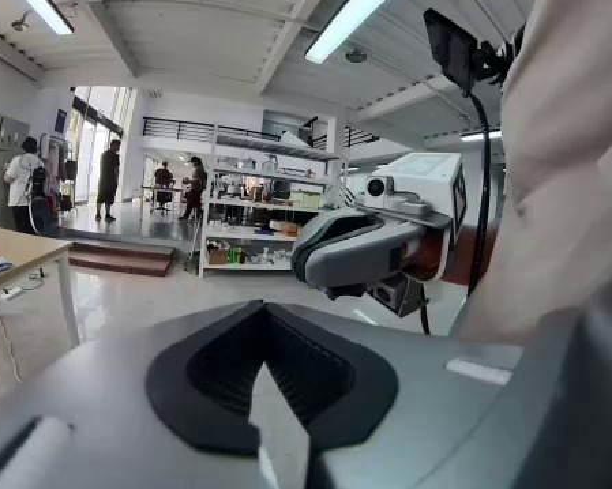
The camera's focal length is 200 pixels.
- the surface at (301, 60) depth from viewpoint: 201 centimetres.
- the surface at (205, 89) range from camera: 231 centimetres.
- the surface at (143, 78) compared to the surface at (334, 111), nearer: The surface at (143, 78).
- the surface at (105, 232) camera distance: 241 centimetres.
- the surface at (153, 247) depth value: 265 centimetres.
